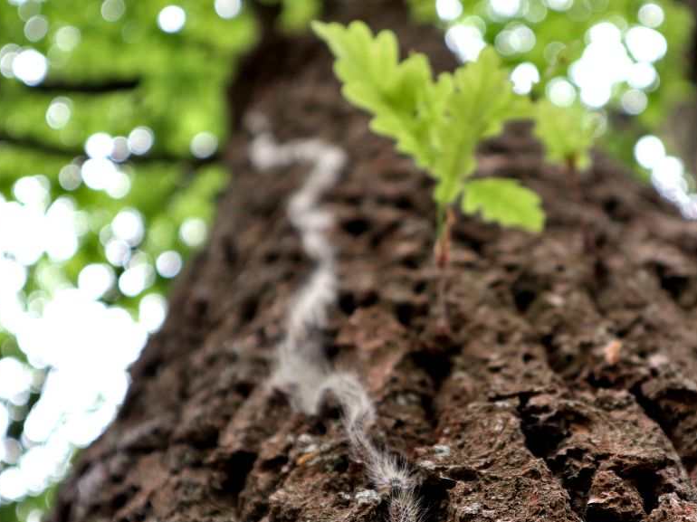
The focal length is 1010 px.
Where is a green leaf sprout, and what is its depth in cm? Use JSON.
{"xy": [450, 119], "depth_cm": 28.4}
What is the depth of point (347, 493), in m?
0.24
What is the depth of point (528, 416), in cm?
25.7
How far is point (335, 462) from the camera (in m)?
0.26
